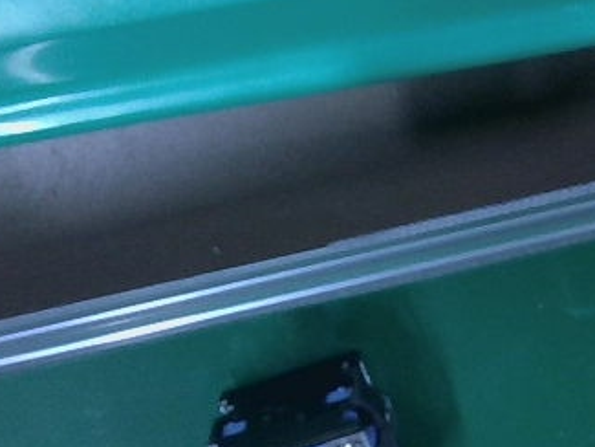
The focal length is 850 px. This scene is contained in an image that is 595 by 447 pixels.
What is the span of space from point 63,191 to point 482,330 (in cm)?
12.6

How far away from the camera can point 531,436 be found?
0.184 meters

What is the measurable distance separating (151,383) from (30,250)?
83 millimetres

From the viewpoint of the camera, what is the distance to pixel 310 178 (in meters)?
0.238

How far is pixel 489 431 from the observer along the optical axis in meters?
0.184

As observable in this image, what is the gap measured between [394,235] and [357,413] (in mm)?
43

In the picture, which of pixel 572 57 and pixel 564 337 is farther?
pixel 572 57

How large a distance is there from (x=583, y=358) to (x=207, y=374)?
8.1 cm

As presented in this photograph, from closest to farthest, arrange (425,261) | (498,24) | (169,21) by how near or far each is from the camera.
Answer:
(425,261) → (498,24) → (169,21)

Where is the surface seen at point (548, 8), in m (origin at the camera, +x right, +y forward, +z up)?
(0.058, 0.198, 0.050)

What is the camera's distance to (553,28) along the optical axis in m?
0.197

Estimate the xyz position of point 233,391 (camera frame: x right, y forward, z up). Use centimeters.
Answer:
(-1.4, 18.4, -3.6)

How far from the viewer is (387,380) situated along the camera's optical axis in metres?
0.181

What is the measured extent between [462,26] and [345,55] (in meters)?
0.028

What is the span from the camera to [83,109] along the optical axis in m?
0.209

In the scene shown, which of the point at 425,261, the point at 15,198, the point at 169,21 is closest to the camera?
the point at 425,261

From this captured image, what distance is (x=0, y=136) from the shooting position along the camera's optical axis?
21.1 centimetres

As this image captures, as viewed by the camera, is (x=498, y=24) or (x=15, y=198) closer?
(x=498, y=24)

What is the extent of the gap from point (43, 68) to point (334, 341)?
101 millimetres

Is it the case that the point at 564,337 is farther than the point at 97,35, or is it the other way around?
the point at 97,35

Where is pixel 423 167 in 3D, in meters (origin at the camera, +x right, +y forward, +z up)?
(0.035, 0.236, 0.015)

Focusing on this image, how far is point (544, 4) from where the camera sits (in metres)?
0.199

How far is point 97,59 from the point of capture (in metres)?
0.217
